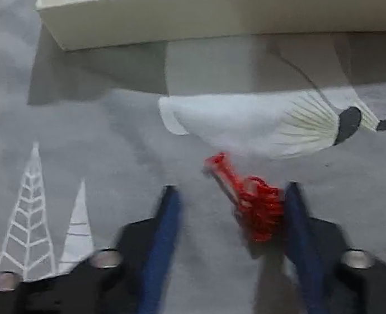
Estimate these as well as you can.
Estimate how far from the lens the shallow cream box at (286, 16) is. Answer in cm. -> 13.8 cm.
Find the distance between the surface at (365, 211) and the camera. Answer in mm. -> 126 mm.
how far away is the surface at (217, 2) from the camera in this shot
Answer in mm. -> 129 mm.
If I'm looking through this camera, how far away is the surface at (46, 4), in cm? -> 13.1 cm.
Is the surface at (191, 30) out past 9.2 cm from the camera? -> Yes.
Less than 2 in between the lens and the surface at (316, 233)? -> No.
